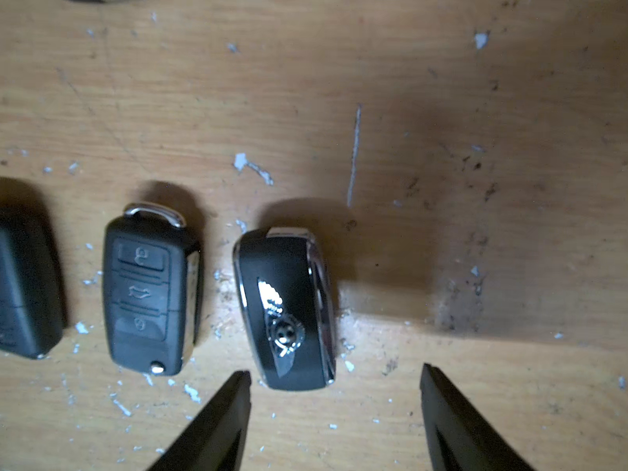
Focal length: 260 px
What depth does the camera see the chrome-edged black car key at x=286, y=310 at? 93 mm
What's the depth to the spot at pixel x=608, y=333? 96 mm
Find the distance between the chrome-edged black car key at x=286, y=310 and the spot at pixel x=608, y=333. 125 mm
Report the depth value at the spot at pixel x=246, y=94. 92 mm
Depth check: which is nearer the camera, the spot at pixel x=61, y=358 or the spot at pixel x=22, y=118? the spot at pixel x=22, y=118
What's the depth to the spot at pixel x=111, y=33? 93 mm
Tell me the distance from the viewpoint to the spot at pixel x=273, y=317. 95 mm
I need to know if the spot at pixel x=281, y=108 is closer than 70 mm to the camera. no
